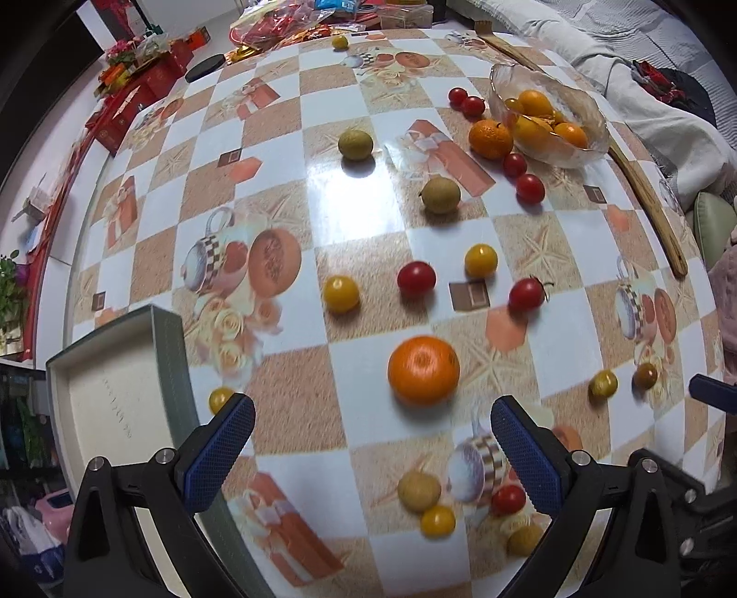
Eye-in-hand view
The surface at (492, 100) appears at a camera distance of seven inches.
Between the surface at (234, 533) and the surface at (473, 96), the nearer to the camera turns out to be the surface at (234, 533).
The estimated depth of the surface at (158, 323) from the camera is six inches.
